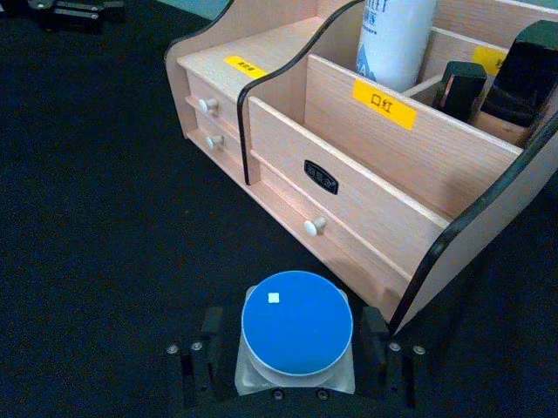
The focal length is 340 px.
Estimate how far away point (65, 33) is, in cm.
58.3
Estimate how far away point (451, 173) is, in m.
0.20
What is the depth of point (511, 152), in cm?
17.2
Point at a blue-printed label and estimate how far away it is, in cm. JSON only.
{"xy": [397, 36], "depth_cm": 21.1}
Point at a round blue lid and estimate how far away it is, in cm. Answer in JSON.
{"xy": [296, 325], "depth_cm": 16.2}
